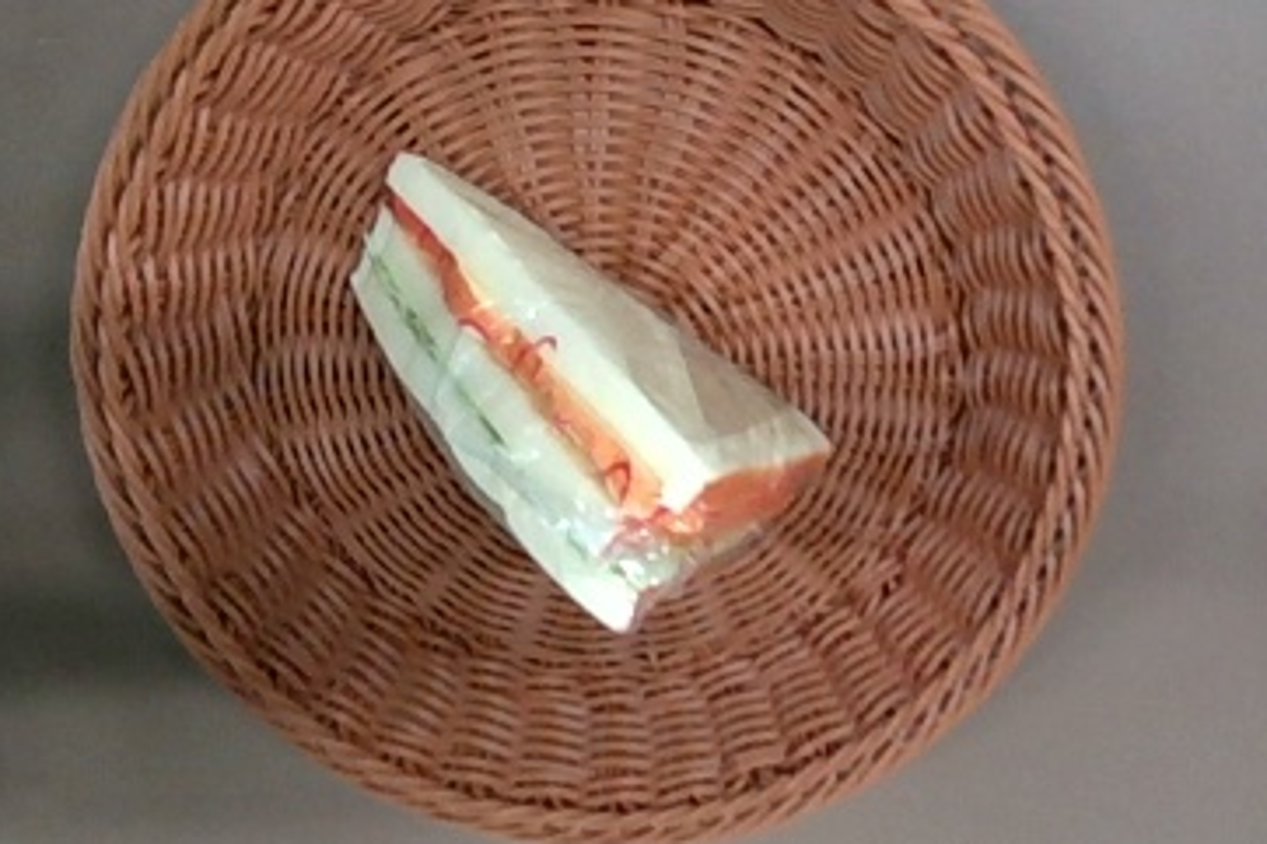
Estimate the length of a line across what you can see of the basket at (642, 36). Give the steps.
Real size: about 28.8 cm
Edges: (75, 341), (1118, 341)
Size in pixels = 1118 - 75 = 1043 px
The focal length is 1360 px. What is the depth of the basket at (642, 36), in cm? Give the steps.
Distance = focal length * real size / size in pixels = 1360 * 28.8 / 1043 = 37.6 cm
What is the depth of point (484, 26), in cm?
39.0
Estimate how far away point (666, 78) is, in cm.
38.9
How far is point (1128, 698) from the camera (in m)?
0.469
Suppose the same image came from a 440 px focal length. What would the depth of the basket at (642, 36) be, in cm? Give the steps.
Distance = focal length * real size / size in pixels = 440 * 28.8 / 1043 = 12.1 cm
